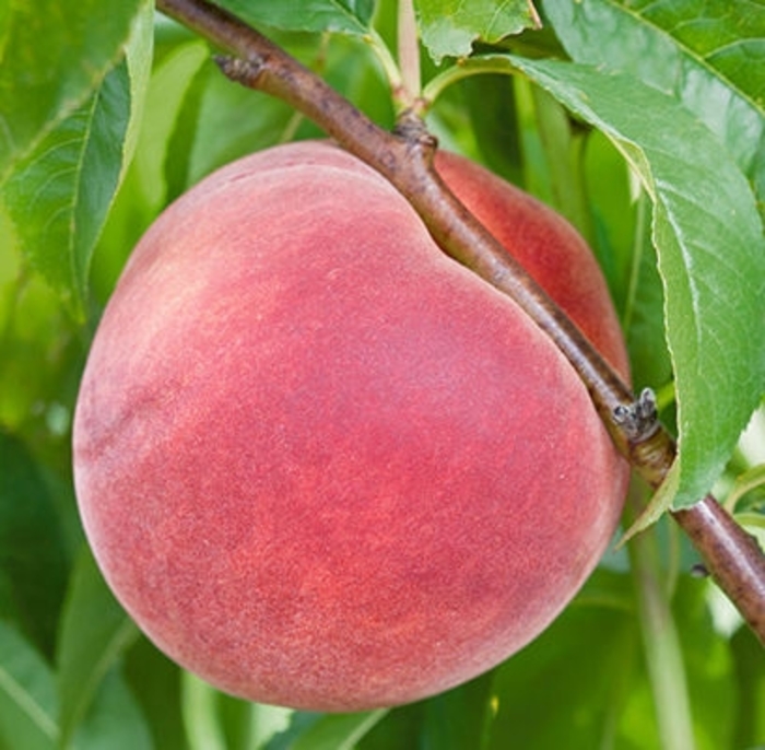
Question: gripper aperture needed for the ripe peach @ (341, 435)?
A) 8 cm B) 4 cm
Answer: A

